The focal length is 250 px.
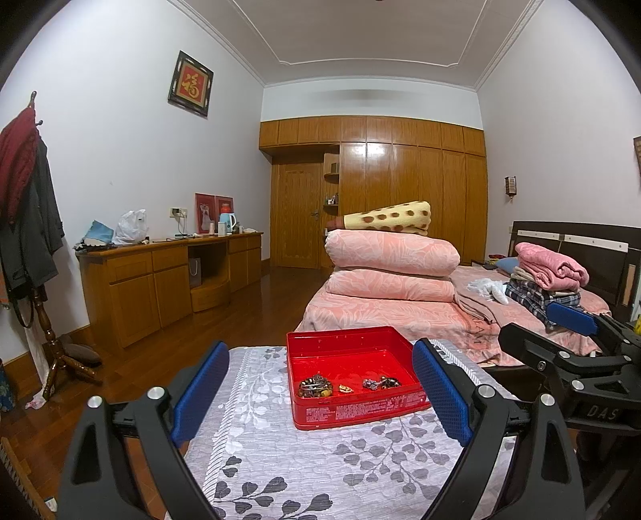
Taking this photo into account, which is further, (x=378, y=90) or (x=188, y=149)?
(x=378, y=90)

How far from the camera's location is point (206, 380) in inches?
3.54

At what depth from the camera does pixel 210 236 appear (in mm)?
2117

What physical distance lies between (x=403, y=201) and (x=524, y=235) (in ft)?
5.772

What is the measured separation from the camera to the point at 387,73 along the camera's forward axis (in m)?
2.824

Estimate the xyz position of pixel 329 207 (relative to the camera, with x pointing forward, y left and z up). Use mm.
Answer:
(3886, -146, 1057)

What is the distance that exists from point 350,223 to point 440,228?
2608 mm

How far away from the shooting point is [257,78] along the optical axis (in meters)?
2.963

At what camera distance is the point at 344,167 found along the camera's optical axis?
11.001ft

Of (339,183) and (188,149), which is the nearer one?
(188,149)

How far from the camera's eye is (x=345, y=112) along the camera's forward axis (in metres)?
3.195

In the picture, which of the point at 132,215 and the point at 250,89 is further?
the point at 250,89

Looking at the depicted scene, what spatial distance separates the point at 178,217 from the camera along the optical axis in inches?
82.39

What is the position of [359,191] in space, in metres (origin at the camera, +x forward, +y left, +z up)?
(3.374, -0.554, 1.169)

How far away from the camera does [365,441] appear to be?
29.6cm

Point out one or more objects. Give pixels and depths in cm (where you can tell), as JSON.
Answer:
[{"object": "grey leaf-patterned cloth", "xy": [281, 452], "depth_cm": 26.9}, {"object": "red tin tray", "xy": [385, 344], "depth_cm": 56.7}, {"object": "brown bead bracelet", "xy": [315, 387]}]

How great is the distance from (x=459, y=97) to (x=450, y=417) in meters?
4.529

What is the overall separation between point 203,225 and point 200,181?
504 mm
